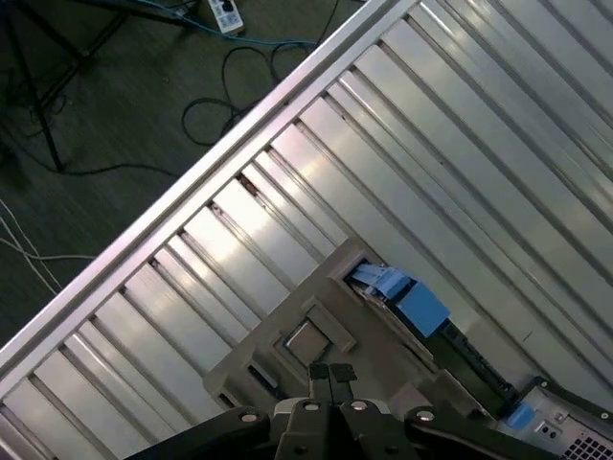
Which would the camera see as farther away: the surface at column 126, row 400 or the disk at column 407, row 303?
The surface at column 126, row 400
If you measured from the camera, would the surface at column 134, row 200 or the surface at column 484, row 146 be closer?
The surface at column 484, row 146
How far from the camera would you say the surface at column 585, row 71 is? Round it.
16 inches
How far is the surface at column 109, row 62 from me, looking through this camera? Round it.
48 inches
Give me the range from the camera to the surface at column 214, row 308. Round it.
15 inches
